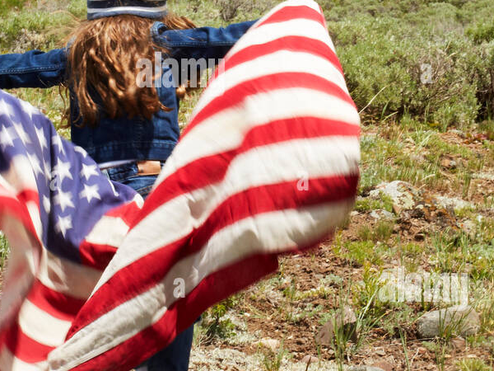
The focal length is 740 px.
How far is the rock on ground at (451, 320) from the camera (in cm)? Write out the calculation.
Opposite edges: (415, 324), (479, 319)
Physical size ≈ 30.2 cm
Size in the image = √((479 − 415)² + (324 − 319)²) = 64 px
Distance = focal length × physical size / size in the image = 740 × 30.2 / 64 = 349.2 cm
